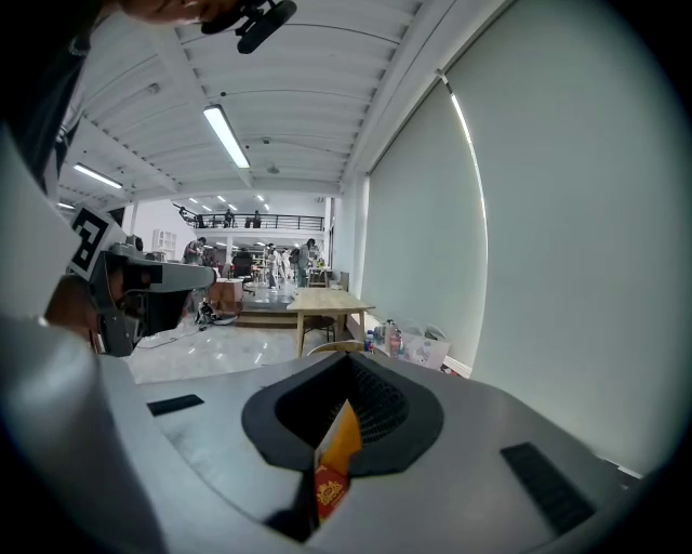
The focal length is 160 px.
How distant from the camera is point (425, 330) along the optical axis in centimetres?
111.9

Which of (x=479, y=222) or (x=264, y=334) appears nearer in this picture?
(x=479, y=222)

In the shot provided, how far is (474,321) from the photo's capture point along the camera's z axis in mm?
750

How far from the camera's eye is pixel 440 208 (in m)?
0.98

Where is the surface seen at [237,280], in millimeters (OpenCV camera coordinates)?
(-2192, 170, 2930)

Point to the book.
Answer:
(331, 490)

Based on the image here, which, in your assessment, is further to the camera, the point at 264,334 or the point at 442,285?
the point at 264,334

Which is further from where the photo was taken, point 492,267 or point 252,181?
point 252,181

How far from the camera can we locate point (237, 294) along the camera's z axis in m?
2.85

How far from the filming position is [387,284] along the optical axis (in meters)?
1.72

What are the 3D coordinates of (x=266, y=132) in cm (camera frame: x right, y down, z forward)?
(-106.8, -185.7, 166.0)

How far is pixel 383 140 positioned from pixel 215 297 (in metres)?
3.73

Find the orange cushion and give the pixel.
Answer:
[342,433]

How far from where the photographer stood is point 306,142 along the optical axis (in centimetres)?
195.1

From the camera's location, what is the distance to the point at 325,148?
2.13 m

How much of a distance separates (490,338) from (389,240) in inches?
51.12

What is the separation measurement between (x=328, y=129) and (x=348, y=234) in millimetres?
1574

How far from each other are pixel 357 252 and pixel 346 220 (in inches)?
33.73

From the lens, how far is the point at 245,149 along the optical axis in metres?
1.94
